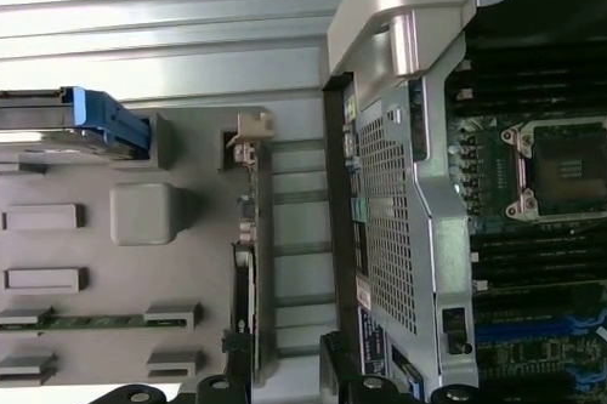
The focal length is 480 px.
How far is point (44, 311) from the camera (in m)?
0.352
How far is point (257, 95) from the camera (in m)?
0.365
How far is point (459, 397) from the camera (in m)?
0.099
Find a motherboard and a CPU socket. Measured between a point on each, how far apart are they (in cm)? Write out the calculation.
Motherboard: at (551, 134), depth ≈ 35.0 cm
CPU socket: at (571, 160), depth ≈ 35.0 cm
Offset in the image plane ≈ 2.5 cm
Depth offset = 35.0 − 35.0 = 0.0 cm
Total distance = √(offset in the image plane² + depth offset²) = √(2.5² + 0.0²) = 2.5 cm
